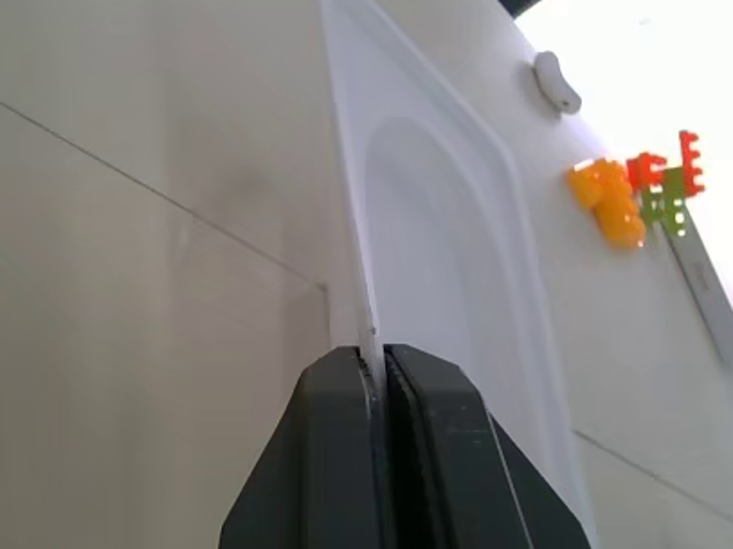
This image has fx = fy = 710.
The segment joining the surface at (609, 436) and the surface at (416, 458) has a length of 0.34 metres.
The z-distance from the camera to the surface at (44, 249) is 0.16 metres.
Depth comparison of the surface at (416, 458) and the surface at (193, 168): the farther is the surface at (193, 168).
The surface at (609, 191) is more remote from the camera than the surface at (609, 436) by 0.16 metres.
